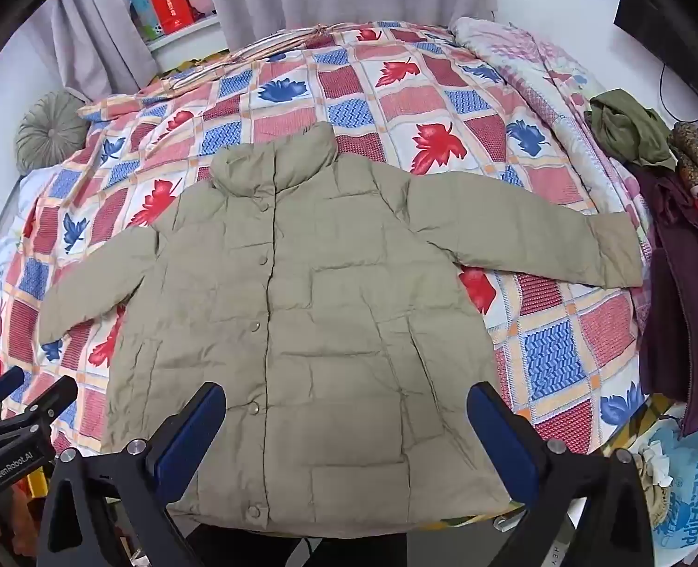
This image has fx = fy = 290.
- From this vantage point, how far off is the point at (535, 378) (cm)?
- That's 29.9 cm.
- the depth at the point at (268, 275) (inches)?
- 15.2 in, roughly.
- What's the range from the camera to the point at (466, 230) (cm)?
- The depth is 36.8 cm.
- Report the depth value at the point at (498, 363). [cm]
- Roughly 32.2 cm from the viewpoint.
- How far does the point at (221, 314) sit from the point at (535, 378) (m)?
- 0.428 m or so.
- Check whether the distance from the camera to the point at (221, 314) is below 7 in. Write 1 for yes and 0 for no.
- 0
